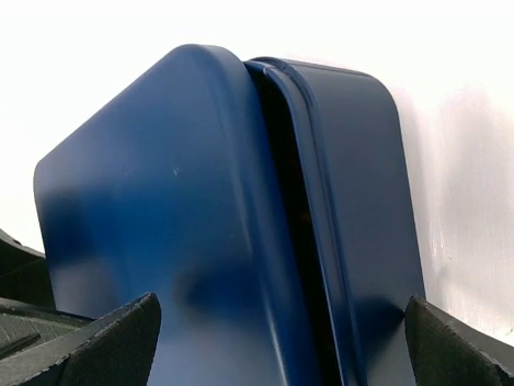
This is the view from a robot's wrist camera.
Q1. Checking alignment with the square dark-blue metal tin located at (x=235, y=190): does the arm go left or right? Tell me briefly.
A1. Hmm, left.

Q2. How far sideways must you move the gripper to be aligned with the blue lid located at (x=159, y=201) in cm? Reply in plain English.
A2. Roughly 4.0 cm to the left for the blue lid located at (x=159, y=201).

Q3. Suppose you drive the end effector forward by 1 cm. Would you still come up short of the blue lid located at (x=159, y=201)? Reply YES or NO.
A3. YES

